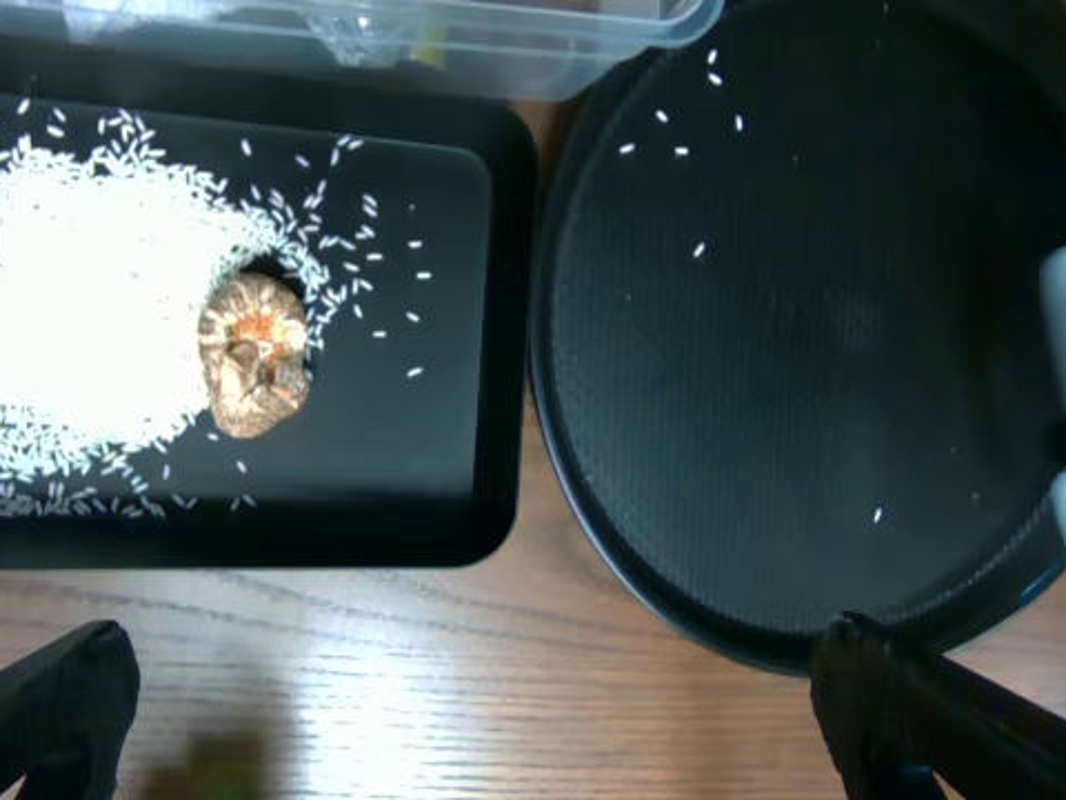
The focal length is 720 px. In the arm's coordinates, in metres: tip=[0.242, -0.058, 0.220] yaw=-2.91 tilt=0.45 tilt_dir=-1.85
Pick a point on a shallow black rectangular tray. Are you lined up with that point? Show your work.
Shallow black rectangular tray: at (385, 474)
Spot straight below the gripper: (354, 440)
Gap right in the picture ≈ 0.013 m
Gap up in the picture ≈ -0.015 m
Picture right, in the arm's axes = (cos(yaw), sin(yaw)) = (cos(-2.91), sin(-2.91)) = (-0.973, -0.230)
Picture up, in the arm's axes = (-sin(yaw), cos(yaw)) = (0.230, -0.973)
Move = gap right * picture right + gap up * picture up = 0.013 * (-0.973, -0.230) + (-0.015) * (0.230, -0.973) = (-0.016, 0.012) m
Target = tip + move = (0.242, -0.058) + (-0.016, 0.012) = (0.226, -0.046) m
Distance to move = sqrt((-0.016)^2 + 0.012^2) = 0.02000 m
Lined up (within 0.02 m)? 0.02000 >= 0.02, so no
